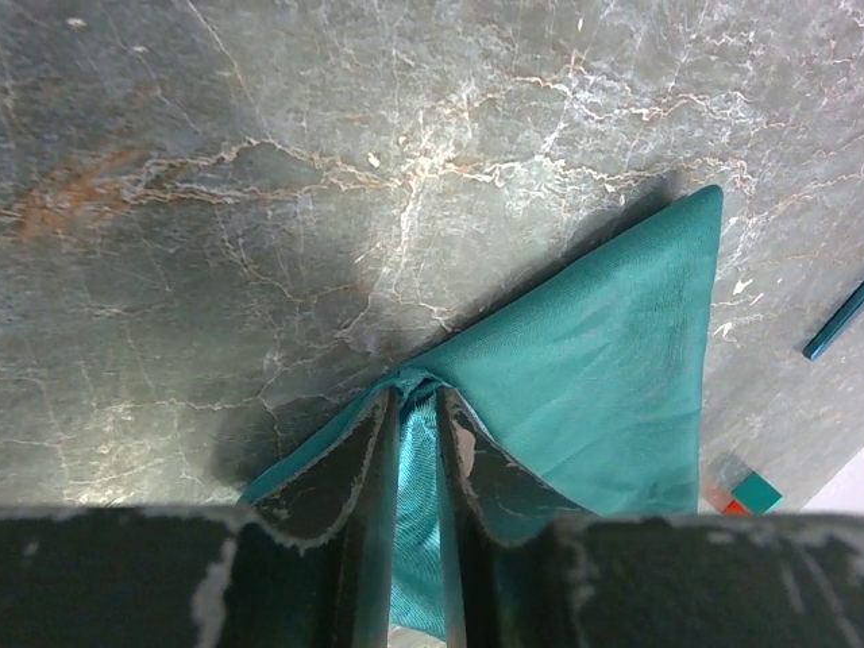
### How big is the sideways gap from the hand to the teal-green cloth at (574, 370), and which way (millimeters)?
Just about 53 millimeters right.

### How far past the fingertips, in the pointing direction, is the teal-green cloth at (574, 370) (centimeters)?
About 3.2 centimeters.

